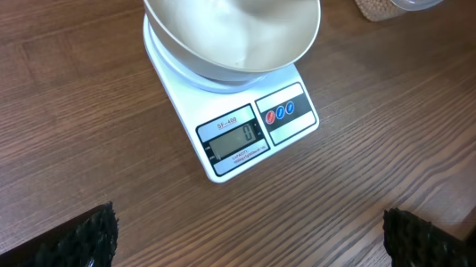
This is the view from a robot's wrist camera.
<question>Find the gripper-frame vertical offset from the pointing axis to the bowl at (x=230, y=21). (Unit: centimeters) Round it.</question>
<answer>In the gripper's own frame, the vertical correction needed to align with the bowl at (x=230, y=21) is 3 centimeters up.</answer>
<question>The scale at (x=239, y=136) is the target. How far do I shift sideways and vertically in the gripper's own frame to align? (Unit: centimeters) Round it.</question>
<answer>Move 2 centimeters to the left and 8 centimeters down.</answer>
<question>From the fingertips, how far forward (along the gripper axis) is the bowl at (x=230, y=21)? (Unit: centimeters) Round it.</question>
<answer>About 25 centimeters.</answer>
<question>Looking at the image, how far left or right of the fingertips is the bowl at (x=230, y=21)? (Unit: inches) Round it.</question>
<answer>1 inch to the left or so.</answer>
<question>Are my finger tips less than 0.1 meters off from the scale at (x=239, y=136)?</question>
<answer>No.</answer>
